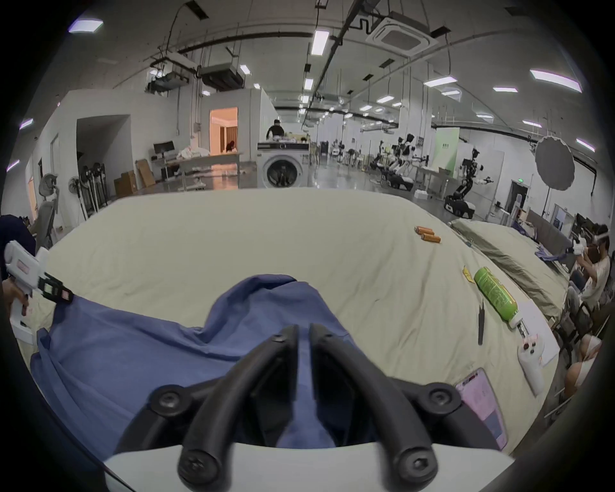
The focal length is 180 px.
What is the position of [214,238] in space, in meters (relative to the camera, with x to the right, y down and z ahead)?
(-0.251, -0.023, 0.451)

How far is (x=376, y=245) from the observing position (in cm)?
46.6

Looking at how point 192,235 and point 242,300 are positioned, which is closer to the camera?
point 242,300

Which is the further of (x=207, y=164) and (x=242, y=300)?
(x=207, y=164)

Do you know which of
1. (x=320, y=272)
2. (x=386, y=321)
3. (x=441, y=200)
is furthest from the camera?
(x=441, y=200)

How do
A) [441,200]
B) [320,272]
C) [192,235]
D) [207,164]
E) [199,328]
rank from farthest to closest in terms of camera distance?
[441,200]
[207,164]
[192,235]
[320,272]
[199,328]

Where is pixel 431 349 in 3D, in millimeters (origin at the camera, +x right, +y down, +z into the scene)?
(189, 158, 207)

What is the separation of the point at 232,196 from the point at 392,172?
4911 millimetres

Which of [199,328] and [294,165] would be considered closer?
[199,328]

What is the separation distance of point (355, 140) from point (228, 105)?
5.232 meters

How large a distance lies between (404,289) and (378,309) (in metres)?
0.085

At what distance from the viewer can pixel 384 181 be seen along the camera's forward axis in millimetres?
5133

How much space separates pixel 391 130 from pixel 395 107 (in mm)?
1315

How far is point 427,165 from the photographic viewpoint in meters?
5.192

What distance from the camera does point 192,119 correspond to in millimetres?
4512

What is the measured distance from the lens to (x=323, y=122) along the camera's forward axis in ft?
20.997

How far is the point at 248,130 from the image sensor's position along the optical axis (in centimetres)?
552.7

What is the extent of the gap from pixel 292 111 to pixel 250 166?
3.103 m

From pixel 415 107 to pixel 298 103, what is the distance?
4846mm

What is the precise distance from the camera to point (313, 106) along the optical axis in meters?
6.287

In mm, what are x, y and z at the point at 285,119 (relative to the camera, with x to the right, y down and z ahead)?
(-924, -5369, 6470)

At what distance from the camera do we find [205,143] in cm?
552.4

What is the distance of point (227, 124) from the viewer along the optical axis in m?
5.822
